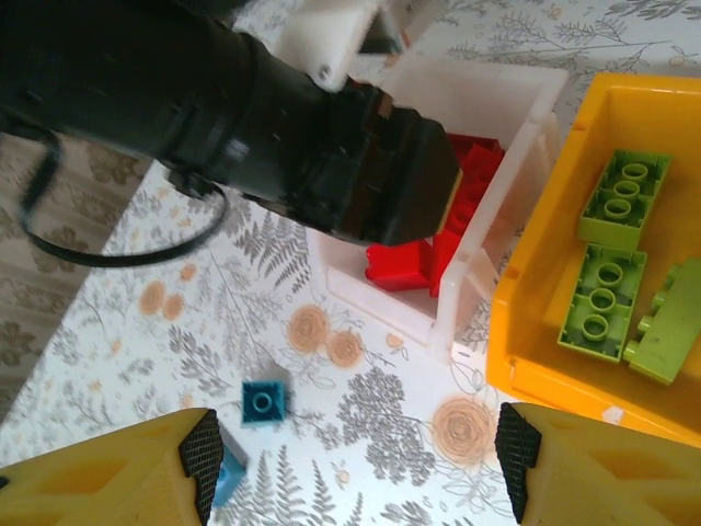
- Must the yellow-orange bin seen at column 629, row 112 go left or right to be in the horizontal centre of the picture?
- Left.
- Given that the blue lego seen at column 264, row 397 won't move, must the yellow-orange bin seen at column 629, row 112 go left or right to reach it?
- Left.
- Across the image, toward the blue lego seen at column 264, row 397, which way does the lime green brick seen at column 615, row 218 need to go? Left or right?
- Left.
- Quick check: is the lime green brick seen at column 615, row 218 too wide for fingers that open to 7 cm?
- Nope.
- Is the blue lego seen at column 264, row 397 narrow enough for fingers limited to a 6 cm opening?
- Yep.
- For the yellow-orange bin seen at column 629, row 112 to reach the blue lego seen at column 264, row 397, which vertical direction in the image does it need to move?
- Down.
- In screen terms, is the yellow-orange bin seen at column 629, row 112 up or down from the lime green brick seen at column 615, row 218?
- Up.
